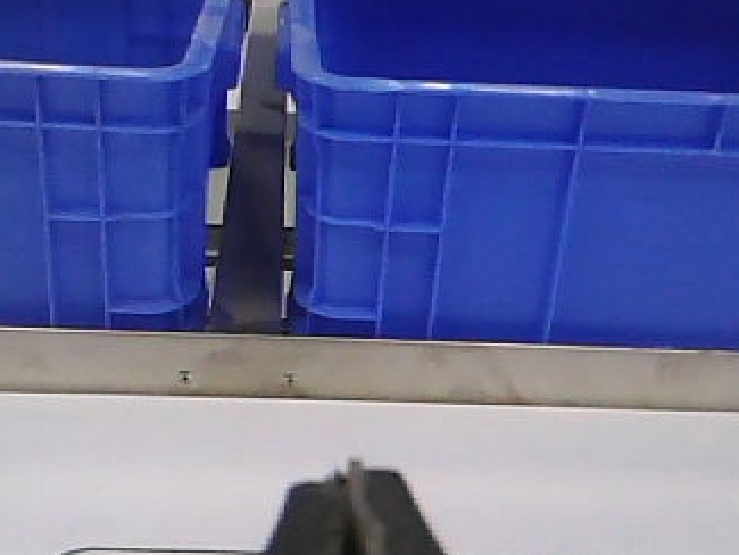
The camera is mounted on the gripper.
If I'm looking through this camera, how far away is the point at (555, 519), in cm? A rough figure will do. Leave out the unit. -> 52
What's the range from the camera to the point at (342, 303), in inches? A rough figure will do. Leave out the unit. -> 24
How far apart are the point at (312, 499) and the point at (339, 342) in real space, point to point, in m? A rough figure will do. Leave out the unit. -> 0.50
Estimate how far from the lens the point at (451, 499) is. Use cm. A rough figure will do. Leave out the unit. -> 53
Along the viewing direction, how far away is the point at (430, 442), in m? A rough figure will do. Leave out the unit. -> 0.58
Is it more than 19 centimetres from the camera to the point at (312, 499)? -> no
